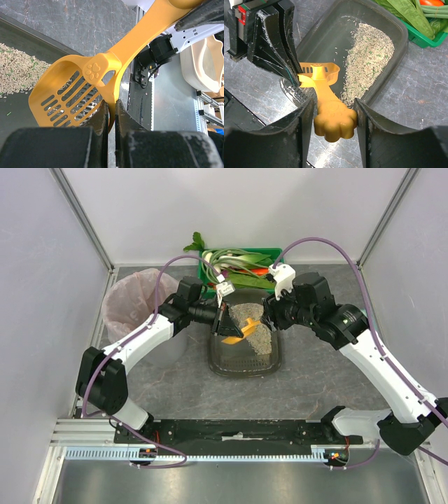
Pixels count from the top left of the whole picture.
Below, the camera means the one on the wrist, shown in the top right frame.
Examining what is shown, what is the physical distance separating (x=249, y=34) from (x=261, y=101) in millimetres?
355

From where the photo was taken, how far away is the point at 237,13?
0.443ft

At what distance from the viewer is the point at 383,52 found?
0.426 meters

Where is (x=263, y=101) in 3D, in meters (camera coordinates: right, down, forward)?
(-0.242, 0.057, 0.455)

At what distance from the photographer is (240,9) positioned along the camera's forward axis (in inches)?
5.23

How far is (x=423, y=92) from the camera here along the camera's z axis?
425 millimetres

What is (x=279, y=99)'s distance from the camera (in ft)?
1.483

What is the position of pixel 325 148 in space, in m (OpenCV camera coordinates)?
(-0.032, 0.201, 0.428)

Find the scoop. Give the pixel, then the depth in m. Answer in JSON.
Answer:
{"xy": [334, 120], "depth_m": 0.117}

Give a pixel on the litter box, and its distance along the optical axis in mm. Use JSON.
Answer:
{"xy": [329, 33], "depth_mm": 457}

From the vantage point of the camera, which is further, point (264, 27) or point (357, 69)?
point (357, 69)

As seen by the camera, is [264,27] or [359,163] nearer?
[264,27]

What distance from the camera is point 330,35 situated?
1.501 ft

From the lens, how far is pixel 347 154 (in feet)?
1.386

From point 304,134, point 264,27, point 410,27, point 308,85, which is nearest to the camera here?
point 304,134

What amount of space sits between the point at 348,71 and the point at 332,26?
161 mm

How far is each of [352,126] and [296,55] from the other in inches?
5.66

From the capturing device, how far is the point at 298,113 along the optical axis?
10.0 centimetres

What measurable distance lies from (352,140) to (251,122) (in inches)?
13.18
